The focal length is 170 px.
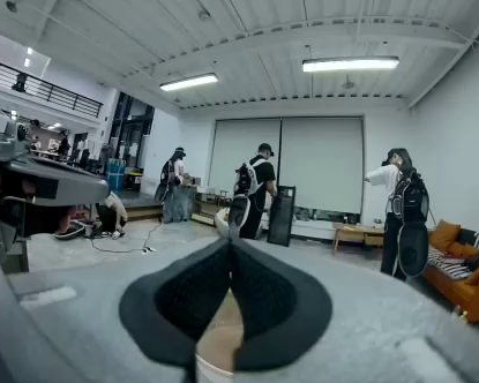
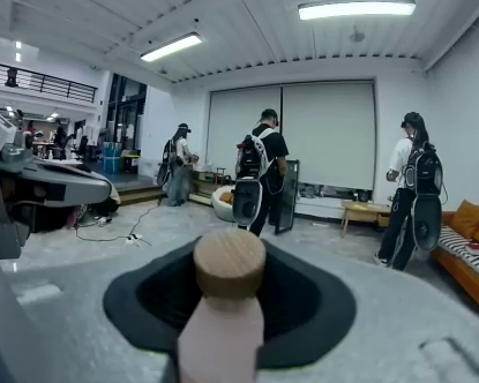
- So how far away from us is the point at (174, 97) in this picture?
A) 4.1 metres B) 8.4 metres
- A)
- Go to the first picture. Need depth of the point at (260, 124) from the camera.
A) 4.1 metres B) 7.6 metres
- A)
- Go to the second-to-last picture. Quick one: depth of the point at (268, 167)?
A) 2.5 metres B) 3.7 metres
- A)
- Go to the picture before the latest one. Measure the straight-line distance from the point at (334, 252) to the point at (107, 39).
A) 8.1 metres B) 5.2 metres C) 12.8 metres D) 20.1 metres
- B)
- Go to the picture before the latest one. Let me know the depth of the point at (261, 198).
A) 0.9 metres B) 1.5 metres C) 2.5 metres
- C)
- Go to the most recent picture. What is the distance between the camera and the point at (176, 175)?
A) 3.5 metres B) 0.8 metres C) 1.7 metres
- A)
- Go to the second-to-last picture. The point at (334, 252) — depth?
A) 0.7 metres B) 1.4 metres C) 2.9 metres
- C)
